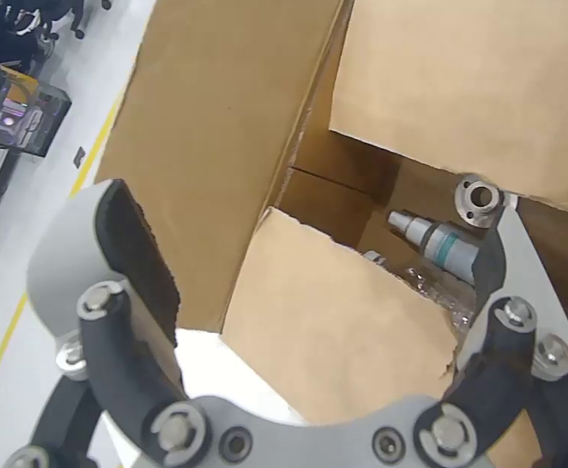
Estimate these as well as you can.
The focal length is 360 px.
**Question:** distance from camera to the surface at 224,362, in millimetres? Format: JSON
**Answer:** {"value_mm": 524}

**Question:** The surface at 398,150 farther than the surface at 498,369 by, in millimetres? Format: JSON
**Answer:** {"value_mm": 187}

**Question:** How much greater is the camera distance to the surface at 424,26 than to the surface at 197,446, in millimetres? Format: JSON
**Answer:** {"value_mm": 168}

**Question:** Which is closer: the surface at 126,136, the surface at 391,442? Format: JSON
**Answer:** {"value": "surface at 391,442"}

**Question:** distance the surface at 197,446 and the surface at 391,442
In millimetres, please. Format: JSON
**Answer:** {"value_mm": 33}

